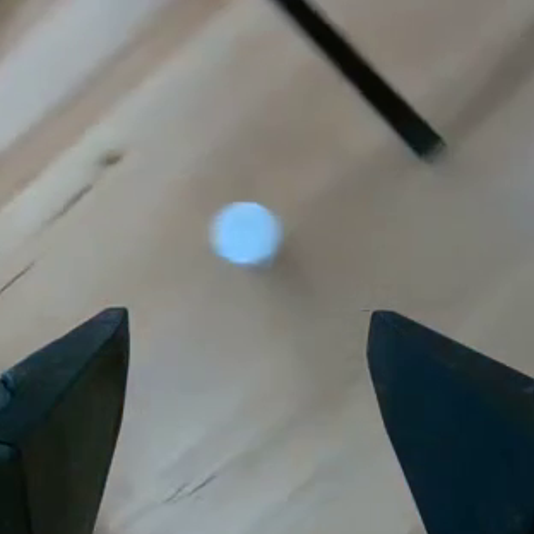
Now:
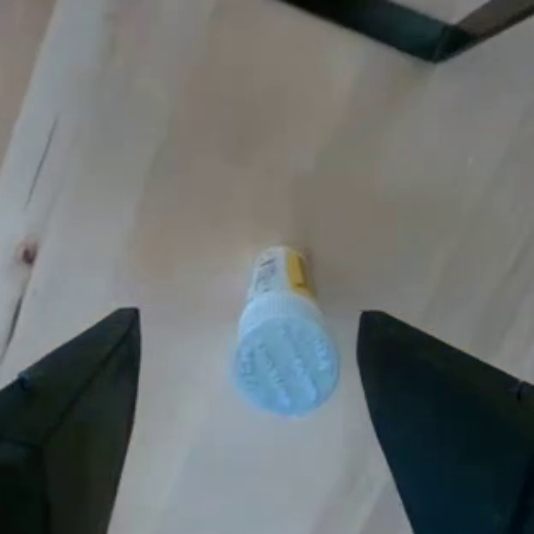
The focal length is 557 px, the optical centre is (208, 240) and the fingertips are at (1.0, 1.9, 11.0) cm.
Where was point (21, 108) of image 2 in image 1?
[153, 72]
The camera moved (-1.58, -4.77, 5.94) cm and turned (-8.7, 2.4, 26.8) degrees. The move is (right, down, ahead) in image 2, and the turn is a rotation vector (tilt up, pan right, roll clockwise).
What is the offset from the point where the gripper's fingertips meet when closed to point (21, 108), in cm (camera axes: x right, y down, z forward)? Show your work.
In image 1: (153, 72)
Lens distortion: small
Without the rotation = (153, 72) rotated by (8.7, -2.4, -26.8) degrees = (32, 28)
Disparity in y = 28 - 108 = -80 px
Pixels from centre = 28 - 240 = -212 px
Depth = (focal length * move down - pixels from centre * move ahead) / disparity = (557 * (-4.77) - (-212) * 5.94) / (-80) = (-2656.89 - (-1259.28)) / (-80) = -1397.61 / (-80) = 17.5 cm
Right of the camera = (x - centre x) * depth / focal length = (21 - 208) * 17.5 / 557 = -5.9 cm
Down from the camera = (y - centre y) * depth / focal length = (108 - 240) * 17.5 / 557 = -4.1 cm
Offset = (right, down, depth) - fingertips = (-5.9, -4.1, 17.5) - (1.0, 1.9, 11.0) = (-6.9, -6.0, 6.5) cm
If I closed now, would that point be between the fingertips? no
